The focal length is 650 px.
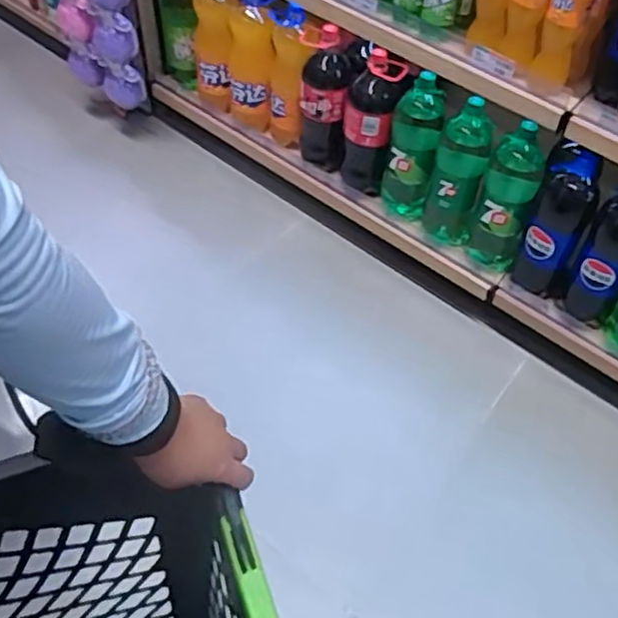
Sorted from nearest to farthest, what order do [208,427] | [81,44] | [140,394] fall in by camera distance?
1. [140,394]
2. [208,427]
3. [81,44]

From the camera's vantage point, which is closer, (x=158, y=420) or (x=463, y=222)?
(x=158, y=420)

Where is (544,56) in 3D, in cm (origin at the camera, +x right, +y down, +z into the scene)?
(38.9, -41.8, 100.4)

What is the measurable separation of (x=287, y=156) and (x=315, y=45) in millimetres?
299

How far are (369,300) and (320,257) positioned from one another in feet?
0.530

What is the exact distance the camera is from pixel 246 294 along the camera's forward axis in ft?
4.767

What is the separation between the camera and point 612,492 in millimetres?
1133

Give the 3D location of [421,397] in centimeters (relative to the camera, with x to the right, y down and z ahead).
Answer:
(22.1, 17.0, 127.1)

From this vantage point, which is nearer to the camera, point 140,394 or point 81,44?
point 140,394

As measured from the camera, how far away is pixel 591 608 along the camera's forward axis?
102.8 cm

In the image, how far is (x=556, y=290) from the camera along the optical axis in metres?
1.218

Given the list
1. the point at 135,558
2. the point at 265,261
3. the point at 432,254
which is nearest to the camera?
the point at 135,558

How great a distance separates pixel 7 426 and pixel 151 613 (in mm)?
306

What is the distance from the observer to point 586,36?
991 millimetres

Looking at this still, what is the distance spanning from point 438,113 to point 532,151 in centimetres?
21.5

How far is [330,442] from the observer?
1.207m

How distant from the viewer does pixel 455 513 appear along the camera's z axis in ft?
3.675

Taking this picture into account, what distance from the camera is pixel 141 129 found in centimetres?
182.4

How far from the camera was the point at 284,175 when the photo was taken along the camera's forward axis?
1.555m

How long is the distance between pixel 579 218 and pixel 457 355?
0.392 meters

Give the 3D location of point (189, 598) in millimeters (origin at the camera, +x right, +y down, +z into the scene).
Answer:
(-155, 385, 959)

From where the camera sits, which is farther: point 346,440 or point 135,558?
point 346,440

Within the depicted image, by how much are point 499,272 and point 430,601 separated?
604mm
